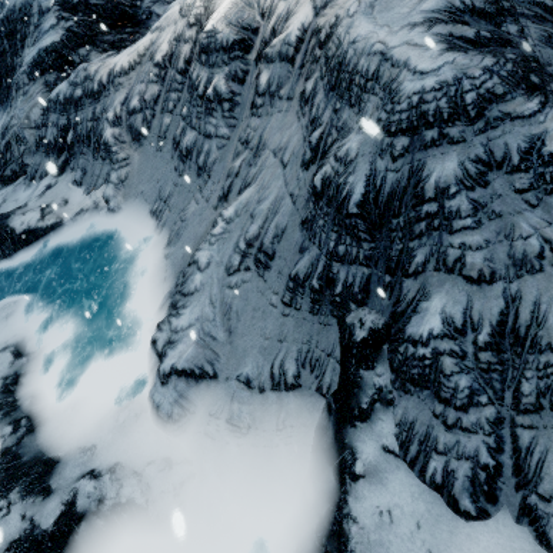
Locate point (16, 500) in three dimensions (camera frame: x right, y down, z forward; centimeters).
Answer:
(-253, 217, 486)

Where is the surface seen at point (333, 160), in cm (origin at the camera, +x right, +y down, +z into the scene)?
(49, -99, 377)

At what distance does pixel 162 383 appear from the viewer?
192 inches

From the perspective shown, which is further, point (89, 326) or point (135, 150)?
point (135, 150)

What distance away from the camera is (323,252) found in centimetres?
385

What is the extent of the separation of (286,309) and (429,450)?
171 cm

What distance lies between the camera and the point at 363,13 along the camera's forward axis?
13.0 ft

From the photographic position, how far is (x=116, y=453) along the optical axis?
4867 mm

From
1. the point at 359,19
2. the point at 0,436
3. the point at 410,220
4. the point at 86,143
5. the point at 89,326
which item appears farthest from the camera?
the point at 86,143

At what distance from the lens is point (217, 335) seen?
4695mm

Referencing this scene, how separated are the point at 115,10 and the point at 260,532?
1217cm

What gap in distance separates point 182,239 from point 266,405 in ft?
9.00

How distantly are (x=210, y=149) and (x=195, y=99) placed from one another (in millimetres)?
961

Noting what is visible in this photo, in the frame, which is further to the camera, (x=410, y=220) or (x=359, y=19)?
(x=359, y=19)

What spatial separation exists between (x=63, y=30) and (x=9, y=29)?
2.77 meters

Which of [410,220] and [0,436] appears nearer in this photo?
[410,220]

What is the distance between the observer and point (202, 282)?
5034 millimetres

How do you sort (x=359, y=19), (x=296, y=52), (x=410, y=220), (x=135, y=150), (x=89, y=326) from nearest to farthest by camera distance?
(x=410, y=220) < (x=359, y=19) < (x=296, y=52) < (x=89, y=326) < (x=135, y=150)

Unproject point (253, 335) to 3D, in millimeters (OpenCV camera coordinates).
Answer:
(-203, 538, 4438)

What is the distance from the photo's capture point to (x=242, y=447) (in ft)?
13.7

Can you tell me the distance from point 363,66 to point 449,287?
199cm

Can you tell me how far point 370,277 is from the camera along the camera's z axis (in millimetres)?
3525

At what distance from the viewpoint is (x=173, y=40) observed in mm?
7544
